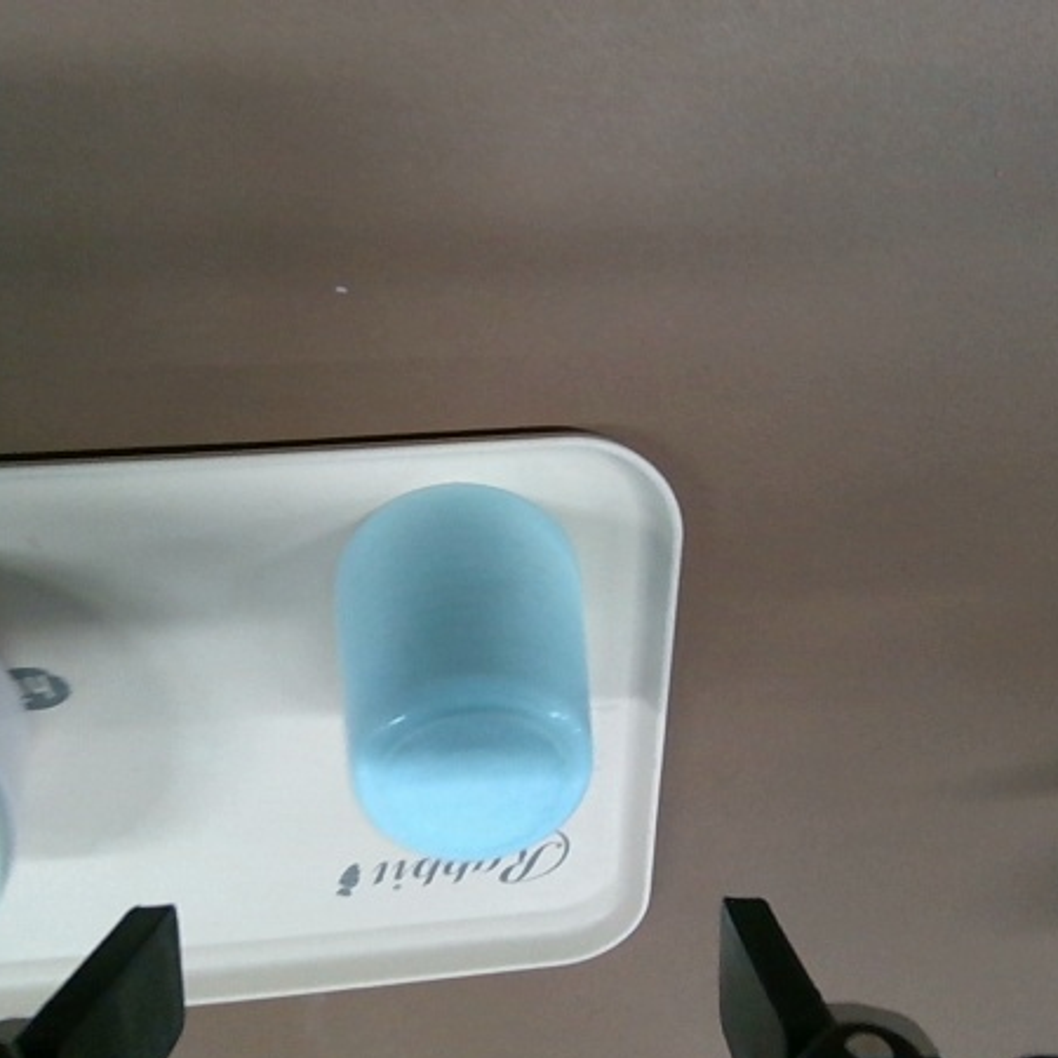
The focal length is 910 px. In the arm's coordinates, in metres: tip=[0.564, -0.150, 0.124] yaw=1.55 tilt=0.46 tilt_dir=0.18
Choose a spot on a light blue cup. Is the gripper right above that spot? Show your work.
Light blue cup: pixel (461, 598)
Where the gripper would land: (446, 756)
Gap right in the image ≈ 0.007 m
Gap up in the image ≈ 0.019 m
Image right, in the arm's axes = (cos(yaw), sin(yaw)) = (cos(1.55), sin(1.55)) = (0.021, 1.000)
Image up, in the arm's axes = (-sin(yaw), cos(yaw)) = (-1.000, 0.021)
Move = gap right × image right + gap up × image up = 0.007 × (0.021, 1.000) + 0.019 × (-1.000, 0.021) = (-0.019, 0.007) m
Target = tip + move = (0.564, -0.150) + (-0.019, 0.007) = (0.545, -0.143) m
Distance to move = √((-0.019)² + 0.007²) = 0.02025 m
Lined up (within 0.02 m)? 0.02025 ≥ 0.02, so no
